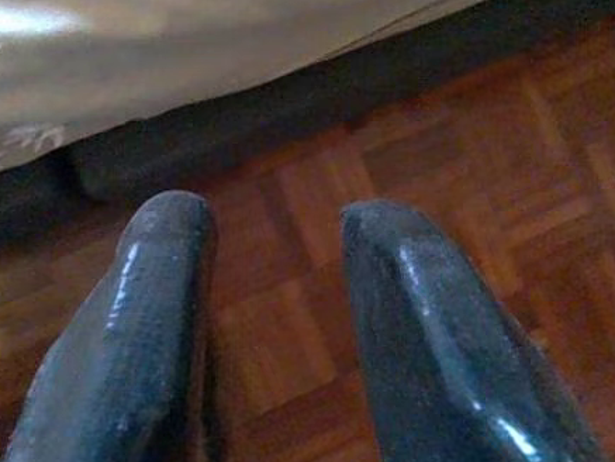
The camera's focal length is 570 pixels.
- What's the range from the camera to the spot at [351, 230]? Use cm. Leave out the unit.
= 9.5
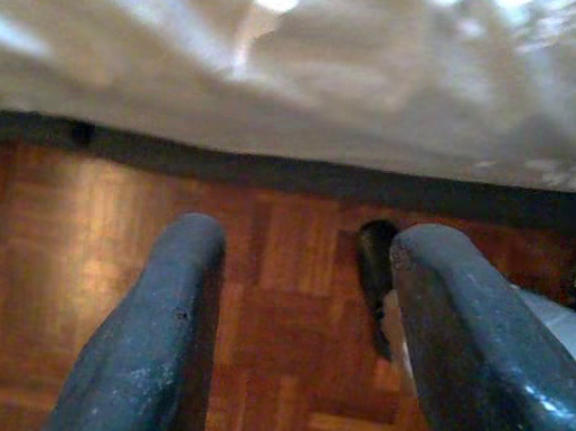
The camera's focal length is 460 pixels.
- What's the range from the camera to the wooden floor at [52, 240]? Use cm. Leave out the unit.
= 70.0
